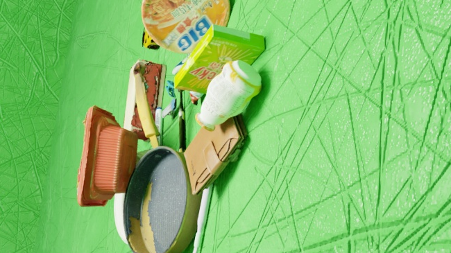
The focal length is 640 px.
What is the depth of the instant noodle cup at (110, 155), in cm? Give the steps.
Edge pixels: (96, 105), (84, 206)
Actual span across the line of sight ≈ 19.2 cm
Span in the image = √((96 - 84)² + (206 - 105)²) = 102 px
Depth = focal length · actual span / span in the image = 640 · 19.2 / 102 = 120.5 cm
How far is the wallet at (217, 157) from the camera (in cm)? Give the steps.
Edge pixels: (242, 115), (189, 174)
Actual span across the line of sight ≈ 12.2 cm
Span in the image = √((242 - 189)² + (174 - 115)²) = 79 px
Depth = focal length · actual span / span in the image = 640 · 12.2 / 79 = 98.8 cm
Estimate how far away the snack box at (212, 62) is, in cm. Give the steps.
Edge pixels: (175, 88), (263, 37)
Actual span across the line of sight ≈ 15.6 cm
Span in the image = √((263 - 175)² + (88 - 37)²) = 102 px
Depth = focal length · actual span / span in the image = 640 · 15.6 / 102 = 97.9 cm
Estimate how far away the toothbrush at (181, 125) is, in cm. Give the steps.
Edge pixels: (182, 90), (182, 152)
Actual span across the line of sight ≈ 11.8 cm
Span in the image = 152 - 90 = 62 px
Depth = focal length · actual span / span in the image = 640 · 11.8 / 62 = 121.8 cm
